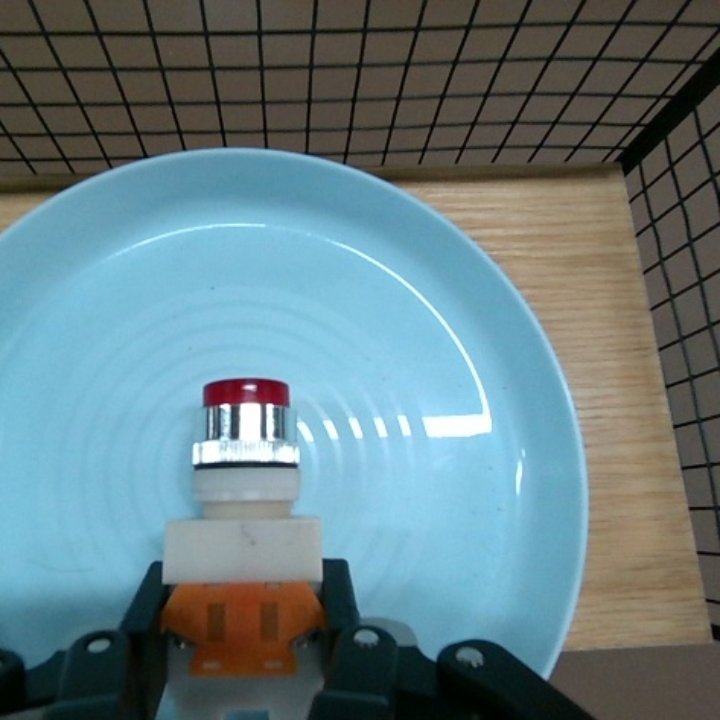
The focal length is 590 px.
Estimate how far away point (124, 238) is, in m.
0.182
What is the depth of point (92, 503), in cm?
16.9
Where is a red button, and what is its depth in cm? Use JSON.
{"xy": [236, 388], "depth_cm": 14.3}
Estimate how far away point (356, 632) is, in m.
0.120
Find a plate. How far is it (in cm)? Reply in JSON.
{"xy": [29, 468], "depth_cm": 17.0}
